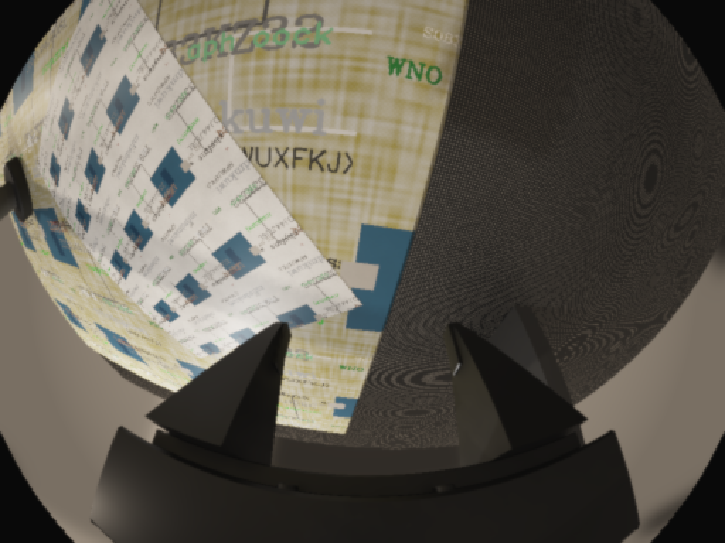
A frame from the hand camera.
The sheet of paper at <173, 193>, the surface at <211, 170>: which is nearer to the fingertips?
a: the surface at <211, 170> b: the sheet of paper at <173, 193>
a: the surface at <211, 170>
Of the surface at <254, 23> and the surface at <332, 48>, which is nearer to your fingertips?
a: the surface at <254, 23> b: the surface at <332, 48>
b: the surface at <332, 48>
